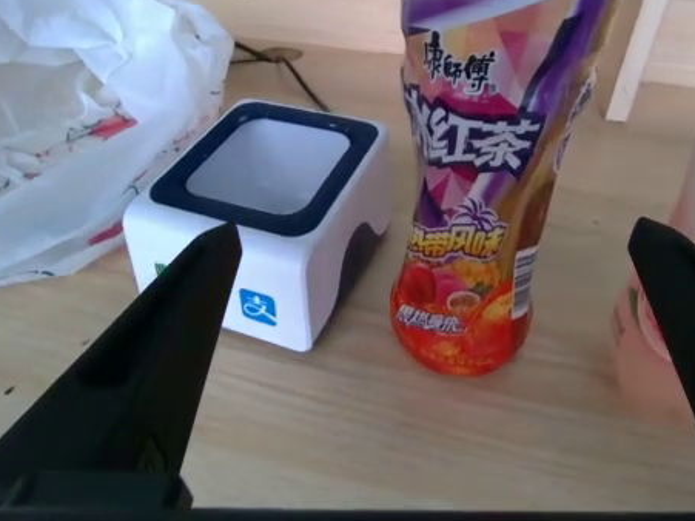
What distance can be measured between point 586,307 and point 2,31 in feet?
1.62

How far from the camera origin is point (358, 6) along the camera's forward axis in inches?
20.82

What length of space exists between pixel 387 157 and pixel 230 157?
83 mm

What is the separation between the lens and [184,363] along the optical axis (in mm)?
95

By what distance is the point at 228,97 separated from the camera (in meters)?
0.48

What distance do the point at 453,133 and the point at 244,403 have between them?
14.8 centimetres

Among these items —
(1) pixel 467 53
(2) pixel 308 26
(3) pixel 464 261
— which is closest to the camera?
(1) pixel 467 53

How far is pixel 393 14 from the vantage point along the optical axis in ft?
1.70

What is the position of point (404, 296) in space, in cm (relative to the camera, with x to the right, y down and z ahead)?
(2.5, 1.6, 21.9)

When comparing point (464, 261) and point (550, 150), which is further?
point (464, 261)

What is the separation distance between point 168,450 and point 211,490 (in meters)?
0.13

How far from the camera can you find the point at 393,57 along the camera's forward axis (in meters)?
0.53

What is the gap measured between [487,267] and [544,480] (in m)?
0.09

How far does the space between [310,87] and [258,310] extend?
1.030 ft

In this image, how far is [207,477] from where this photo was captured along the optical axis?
0.676 feet

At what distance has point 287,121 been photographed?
28.6cm

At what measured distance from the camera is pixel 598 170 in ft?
1.15

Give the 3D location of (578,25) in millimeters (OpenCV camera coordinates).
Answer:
(60, -61, 127)

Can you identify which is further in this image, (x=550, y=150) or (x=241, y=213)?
(x=241, y=213)

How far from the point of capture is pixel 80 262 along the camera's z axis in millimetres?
296

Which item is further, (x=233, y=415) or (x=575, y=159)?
(x=575, y=159)

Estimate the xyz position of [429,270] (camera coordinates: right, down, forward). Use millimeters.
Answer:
(33, 4, 201)

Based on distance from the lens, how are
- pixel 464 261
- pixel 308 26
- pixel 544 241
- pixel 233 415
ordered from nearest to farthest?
pixel 464 261, pixel 233 415, pixel 544 241, pixel 308 26
